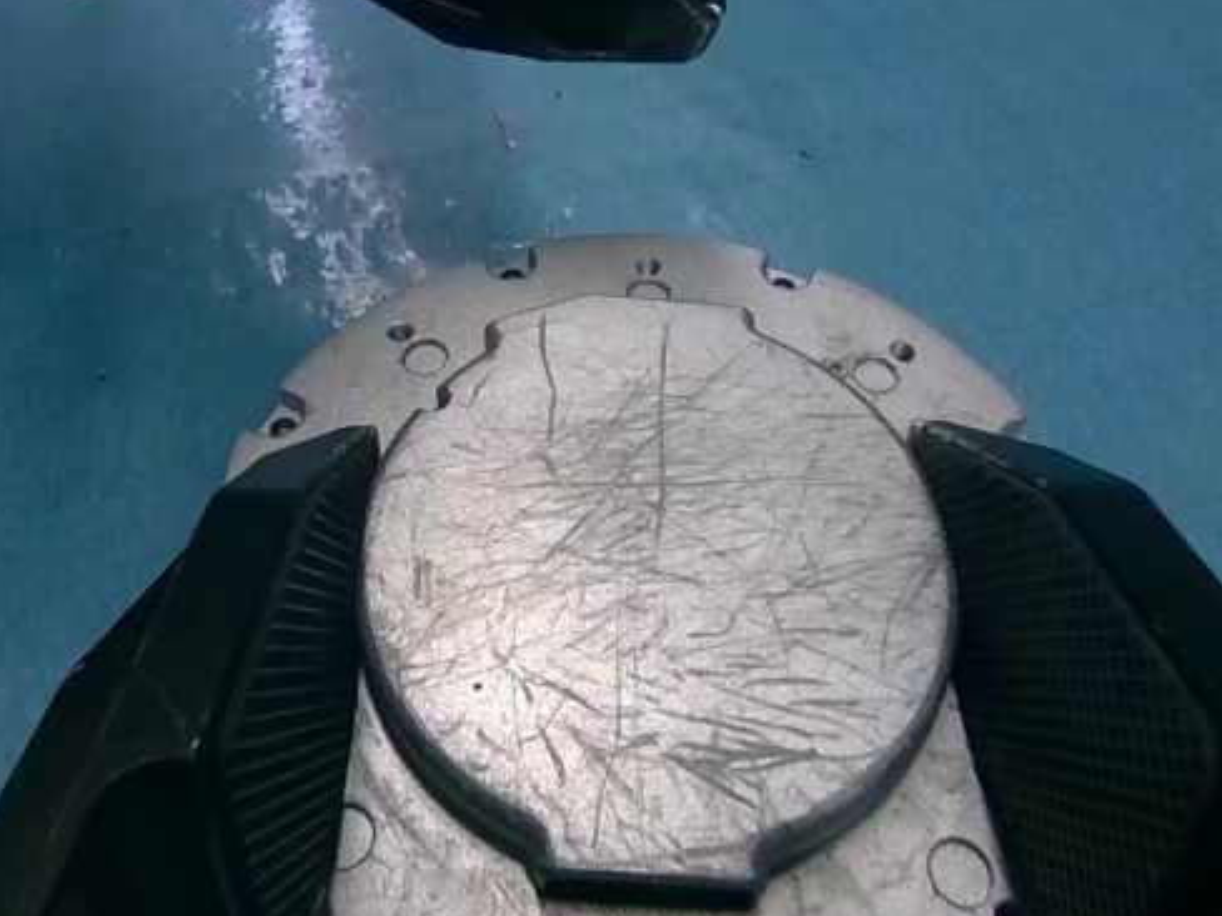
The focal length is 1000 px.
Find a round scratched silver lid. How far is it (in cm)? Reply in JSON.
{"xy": [659, 584], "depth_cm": 8.9}
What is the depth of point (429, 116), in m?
0.195
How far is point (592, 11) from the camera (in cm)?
10.4
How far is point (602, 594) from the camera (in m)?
0.088
